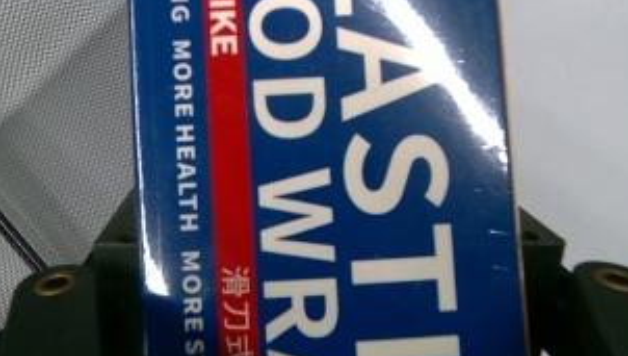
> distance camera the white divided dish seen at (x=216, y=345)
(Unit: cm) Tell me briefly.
This image doesn't seem to have a white divided dish in it.
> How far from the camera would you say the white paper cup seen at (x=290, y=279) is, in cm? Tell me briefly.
I can't spot any white paper cup.
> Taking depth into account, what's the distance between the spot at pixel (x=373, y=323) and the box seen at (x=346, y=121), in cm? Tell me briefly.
My estimate is 2.8 cm.
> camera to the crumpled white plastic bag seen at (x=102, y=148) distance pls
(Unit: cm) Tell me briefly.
The camera can't see the crumpled white plastic bag from here.
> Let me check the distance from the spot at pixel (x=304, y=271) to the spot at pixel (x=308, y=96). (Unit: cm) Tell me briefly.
That's roughly 2.4 cm.
